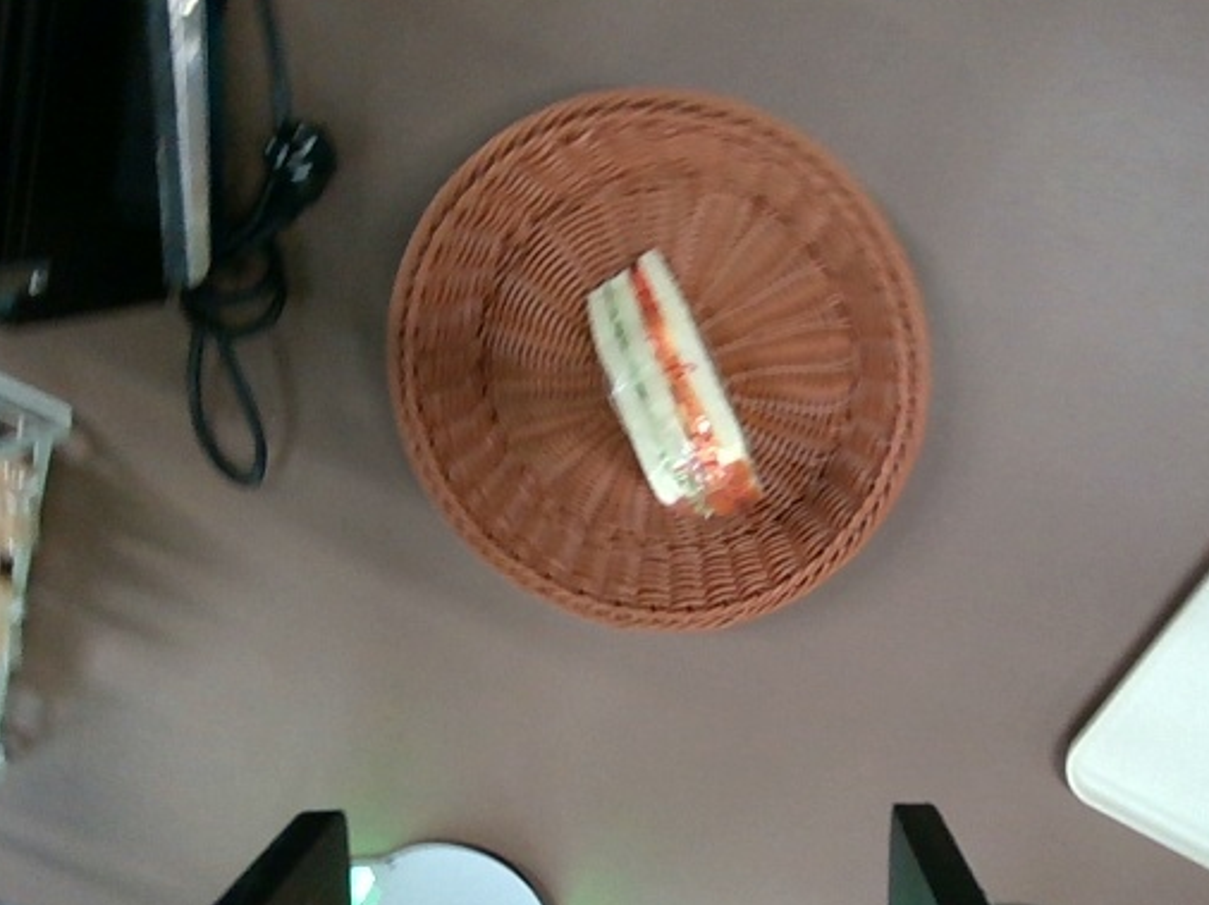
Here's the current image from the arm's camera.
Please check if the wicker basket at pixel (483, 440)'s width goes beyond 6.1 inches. yes
